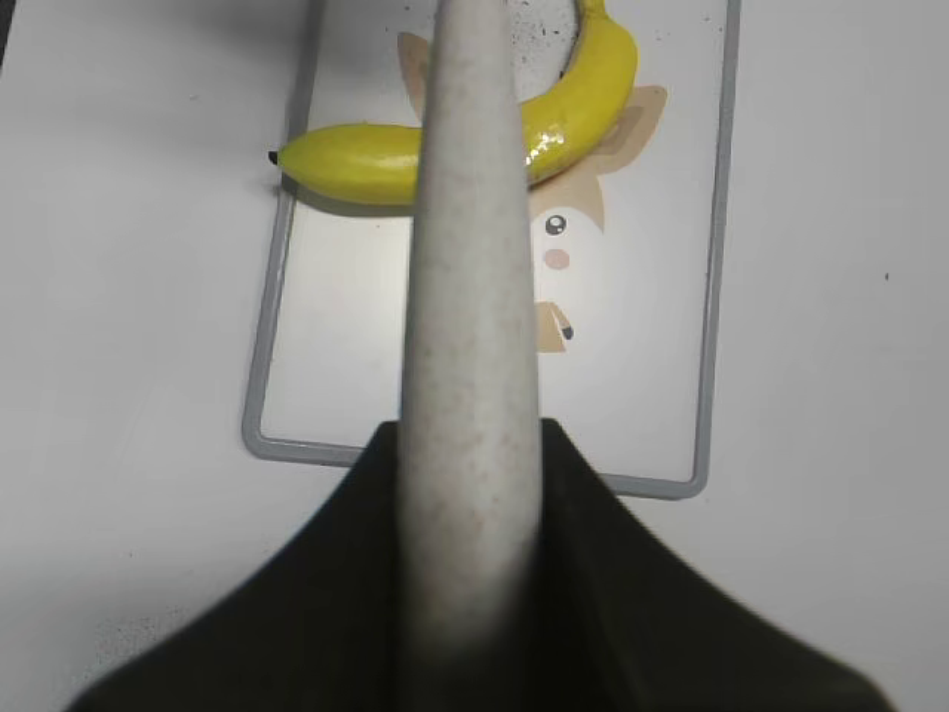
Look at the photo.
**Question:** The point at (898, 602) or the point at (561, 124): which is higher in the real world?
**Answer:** the point at (561, 124)

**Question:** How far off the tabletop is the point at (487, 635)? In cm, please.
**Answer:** 25 cm

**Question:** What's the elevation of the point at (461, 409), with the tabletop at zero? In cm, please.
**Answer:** 25 cm

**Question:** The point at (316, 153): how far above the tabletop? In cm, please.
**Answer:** 4 cm

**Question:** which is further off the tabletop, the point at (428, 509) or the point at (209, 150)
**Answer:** the point at (428, 509)

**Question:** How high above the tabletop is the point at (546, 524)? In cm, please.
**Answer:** 25 cm

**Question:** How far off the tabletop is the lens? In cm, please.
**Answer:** 34 cm

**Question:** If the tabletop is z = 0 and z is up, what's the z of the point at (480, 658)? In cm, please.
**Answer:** 25 cm

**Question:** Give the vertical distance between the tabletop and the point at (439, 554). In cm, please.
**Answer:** 25 cm

